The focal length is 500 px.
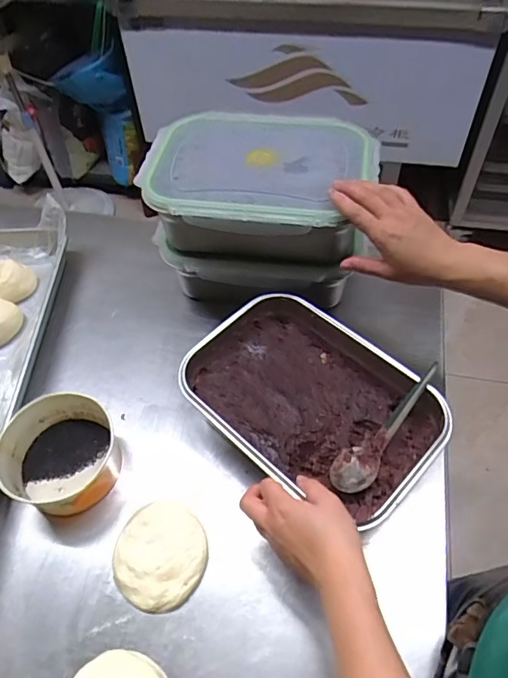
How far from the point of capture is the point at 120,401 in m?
0.681

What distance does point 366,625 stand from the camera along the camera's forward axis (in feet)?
1.207

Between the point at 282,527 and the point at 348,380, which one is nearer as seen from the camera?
the point at 282,527

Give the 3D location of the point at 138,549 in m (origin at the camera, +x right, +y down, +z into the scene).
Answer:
(-0.126, 0.229, 0.541)

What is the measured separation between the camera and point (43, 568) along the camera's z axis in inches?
21.76

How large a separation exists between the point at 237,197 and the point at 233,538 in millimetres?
400

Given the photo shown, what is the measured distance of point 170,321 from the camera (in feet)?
2.485

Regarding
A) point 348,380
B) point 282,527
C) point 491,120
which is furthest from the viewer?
point 491,120

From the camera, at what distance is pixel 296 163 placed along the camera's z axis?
0.632 meters

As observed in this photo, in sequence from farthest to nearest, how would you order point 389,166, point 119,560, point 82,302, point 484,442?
point 389,166 > point 484,442 > point 82,302 > point 119,560

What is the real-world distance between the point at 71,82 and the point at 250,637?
2296 millimetres

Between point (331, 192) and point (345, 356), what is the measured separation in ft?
0.657

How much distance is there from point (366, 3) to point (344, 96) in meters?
0.314

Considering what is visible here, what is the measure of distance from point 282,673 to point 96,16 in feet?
7.623

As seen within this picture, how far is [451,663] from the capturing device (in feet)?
1.418

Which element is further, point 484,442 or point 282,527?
point 484,442

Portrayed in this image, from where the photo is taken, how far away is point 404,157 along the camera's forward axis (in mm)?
1821

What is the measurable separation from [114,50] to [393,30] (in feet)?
3.659

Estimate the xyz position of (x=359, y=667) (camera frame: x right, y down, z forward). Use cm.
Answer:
(7.4, 23.1, 34.9)

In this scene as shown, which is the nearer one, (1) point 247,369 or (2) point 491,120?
(1) point 247,369

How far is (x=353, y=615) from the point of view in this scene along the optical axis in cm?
37.6

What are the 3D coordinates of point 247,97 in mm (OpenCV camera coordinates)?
(-25, -959, 1973)

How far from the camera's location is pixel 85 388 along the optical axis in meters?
0.695
